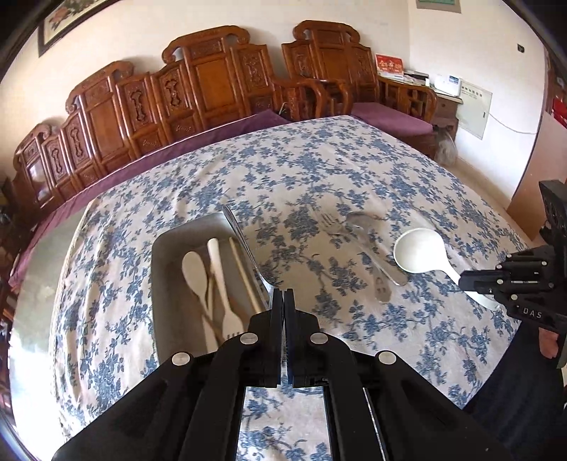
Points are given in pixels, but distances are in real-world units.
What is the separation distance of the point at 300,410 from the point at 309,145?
1.827ft

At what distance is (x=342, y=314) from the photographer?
9.25 inches

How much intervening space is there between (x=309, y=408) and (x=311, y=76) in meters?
1.547

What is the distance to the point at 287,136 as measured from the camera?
1.925ft

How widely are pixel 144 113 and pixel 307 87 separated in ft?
3.001

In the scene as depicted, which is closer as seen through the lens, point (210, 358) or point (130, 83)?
point (210, 358)

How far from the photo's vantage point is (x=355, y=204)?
357 millimetres

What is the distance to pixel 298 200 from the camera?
37.8cm

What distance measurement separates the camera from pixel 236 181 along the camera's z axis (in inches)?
17.42

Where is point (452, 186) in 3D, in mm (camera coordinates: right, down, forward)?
(391, -126, 379)

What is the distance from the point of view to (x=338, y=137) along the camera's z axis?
0.556m

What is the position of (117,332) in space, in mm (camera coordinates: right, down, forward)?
(-245, 134, 231)

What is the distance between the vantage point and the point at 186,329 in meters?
0.236

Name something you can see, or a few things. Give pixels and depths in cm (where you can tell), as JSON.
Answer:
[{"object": "grey tray", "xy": [158, 284], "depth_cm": 23.5}, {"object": "white spoon", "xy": [193, 271], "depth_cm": 27.3}, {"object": "carved wooden bench", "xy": [198, 85], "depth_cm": 94.0}, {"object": "flat shiny metal utensil", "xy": [245, 245]}, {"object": "white fork", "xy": [223, 284], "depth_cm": 25.8}]

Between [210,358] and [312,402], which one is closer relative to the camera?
[210,358]

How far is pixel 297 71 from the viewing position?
106.5 cm

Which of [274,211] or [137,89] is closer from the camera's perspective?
[274,211]

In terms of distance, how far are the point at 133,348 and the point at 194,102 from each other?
4.092ft
